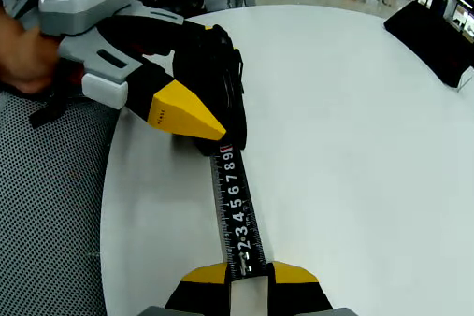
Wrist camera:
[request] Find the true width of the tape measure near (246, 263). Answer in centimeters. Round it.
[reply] 2 cm.
